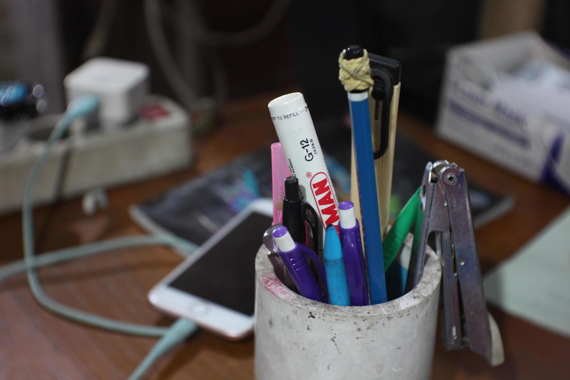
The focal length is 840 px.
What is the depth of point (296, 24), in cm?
74.6
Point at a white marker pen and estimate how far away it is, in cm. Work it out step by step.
Location: (305, 156)
Opposite edges: (283, 95), (322, 248)
Span in pixels = √((322 - 283)² + (248 - 95)²) = 158 px
Physical span ≈ 7.4 cm
Depth = focal length · physical span / span in pixels = 840 · 7.4 / 158 = 39.3 cm
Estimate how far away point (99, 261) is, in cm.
63.5
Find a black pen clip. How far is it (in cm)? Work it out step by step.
Location: (384, 95)
Opposite edges: (380, 156), (384, 57)
Span in pixels = √((384 - 380)² + (156 - 57)²) = 99 px
Physical span ≈ 4.7 cm
Depth = focal length · physical span / span in pixels = 840 · 4.7 / 99 = 39.9 cm
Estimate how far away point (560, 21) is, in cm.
65.8
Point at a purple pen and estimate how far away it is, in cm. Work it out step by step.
Location: (353, 254)
Opposite edges: (344, 200), (361, 305)
Span in pixels = √((361 - 344)² + (305 - 200)²) = 106 px
Physical span ≈ 5.0 cm
Depth = focal length · physical span / span in pixels = 840 · 5.0 / 106 = 39.6 cm
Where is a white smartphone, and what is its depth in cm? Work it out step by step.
Location: (219, 277)
Opposite edges: (190, 319), (270, 199)
Span in pixels = √((270 - 190)² + (319 - 199)²) = 144 px
Physical span ≈ 9.9 cm
Depth = focal length · physical span / span in pixels = 840 · 9.9 / 144 = 57.8 cm
